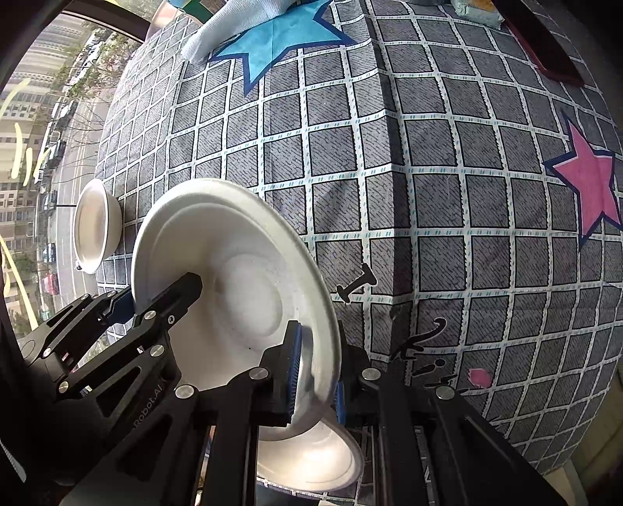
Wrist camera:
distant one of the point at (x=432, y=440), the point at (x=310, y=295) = The point at (x=310, y=295)
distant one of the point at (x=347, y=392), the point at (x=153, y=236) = The point at (x=153, y=236)
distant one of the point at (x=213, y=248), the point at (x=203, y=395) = The point at (x=213, y=248)
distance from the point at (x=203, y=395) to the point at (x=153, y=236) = 12 centimetres
